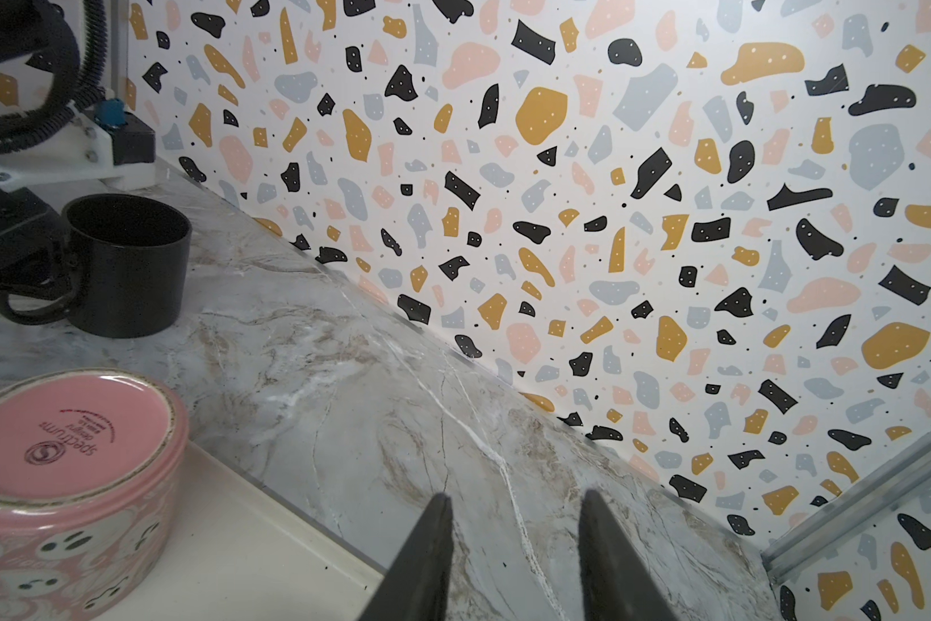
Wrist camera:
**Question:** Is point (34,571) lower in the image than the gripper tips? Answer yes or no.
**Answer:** yes

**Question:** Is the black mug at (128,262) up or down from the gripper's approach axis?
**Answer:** down

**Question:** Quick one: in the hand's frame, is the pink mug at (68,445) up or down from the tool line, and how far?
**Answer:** down: 0.061 metres

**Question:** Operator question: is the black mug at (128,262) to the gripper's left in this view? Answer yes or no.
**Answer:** yes

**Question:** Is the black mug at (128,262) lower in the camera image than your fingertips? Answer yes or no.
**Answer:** no

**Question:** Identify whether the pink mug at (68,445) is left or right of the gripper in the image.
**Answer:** left

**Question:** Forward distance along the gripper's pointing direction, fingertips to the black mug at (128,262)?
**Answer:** 0.236 metres

